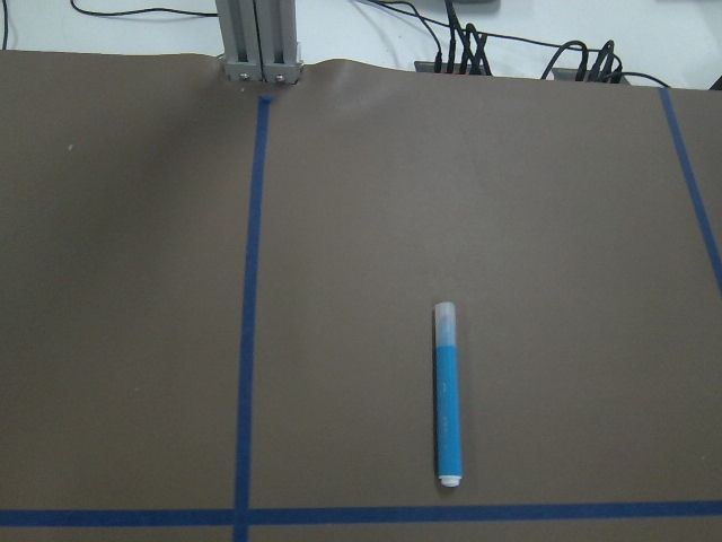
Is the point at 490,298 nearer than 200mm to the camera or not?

nope

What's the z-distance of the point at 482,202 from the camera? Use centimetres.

46.1cm

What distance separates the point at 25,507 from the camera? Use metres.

0.361m

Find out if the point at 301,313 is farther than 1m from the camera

nope

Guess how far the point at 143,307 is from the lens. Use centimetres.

41.6cm

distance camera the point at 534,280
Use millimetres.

436mm

